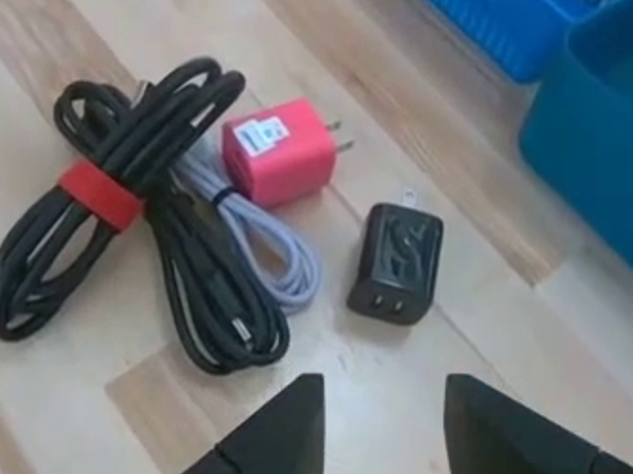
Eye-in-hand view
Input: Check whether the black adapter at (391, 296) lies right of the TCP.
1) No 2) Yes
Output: 2) Yes
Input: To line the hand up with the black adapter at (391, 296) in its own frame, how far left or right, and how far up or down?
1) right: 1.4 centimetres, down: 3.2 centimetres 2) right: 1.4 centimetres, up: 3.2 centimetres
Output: 1) right: 1.4 centimetres, down: 3.2 centimetres
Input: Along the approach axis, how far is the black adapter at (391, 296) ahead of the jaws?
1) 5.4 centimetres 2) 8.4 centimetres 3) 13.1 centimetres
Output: 3) 13.1 centimetres
